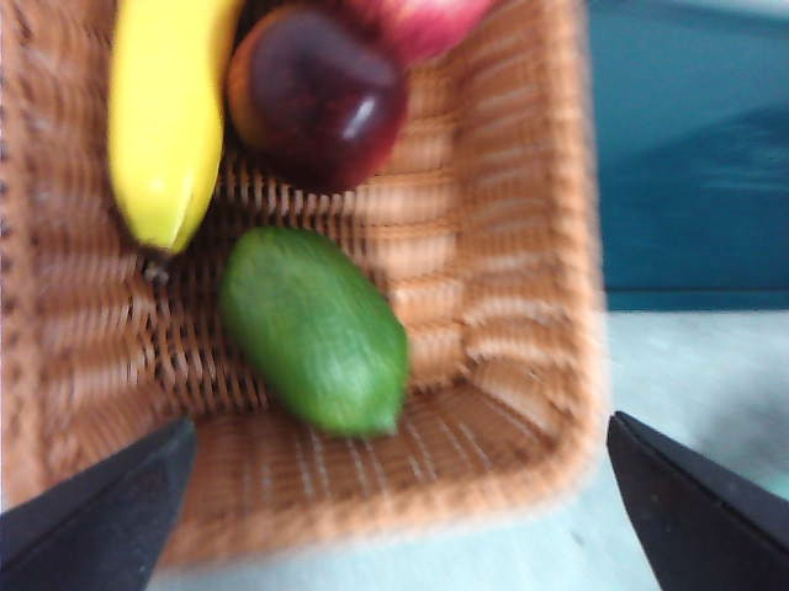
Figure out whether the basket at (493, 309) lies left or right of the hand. Right
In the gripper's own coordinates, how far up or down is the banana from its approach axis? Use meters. 0.063 m up
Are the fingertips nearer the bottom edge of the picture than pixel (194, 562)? No
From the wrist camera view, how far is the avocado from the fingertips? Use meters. Around 0.079 m
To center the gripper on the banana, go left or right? Left
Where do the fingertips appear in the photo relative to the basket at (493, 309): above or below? Below
